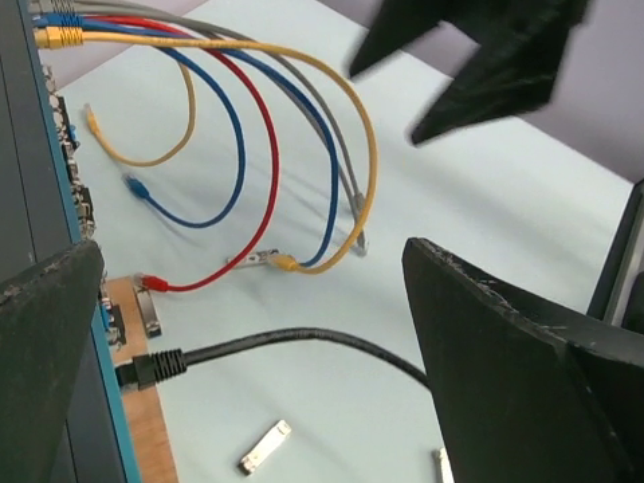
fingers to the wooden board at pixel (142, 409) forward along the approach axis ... 6.0 centimeters.
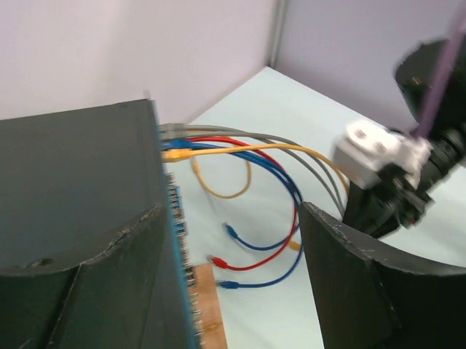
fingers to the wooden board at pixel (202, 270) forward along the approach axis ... 12.0 centimeters.
